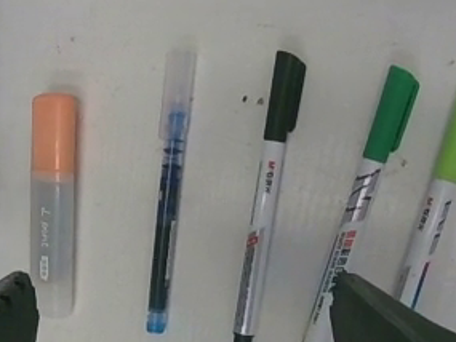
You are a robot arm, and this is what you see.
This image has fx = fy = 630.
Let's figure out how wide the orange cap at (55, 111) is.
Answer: About 2.3cm.
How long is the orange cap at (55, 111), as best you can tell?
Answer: About 4.0cm.
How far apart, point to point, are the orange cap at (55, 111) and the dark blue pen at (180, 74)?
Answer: About 6.6cm.
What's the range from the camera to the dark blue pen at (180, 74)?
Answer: About 31.2cm.
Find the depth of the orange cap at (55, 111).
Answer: About 31.8cm.
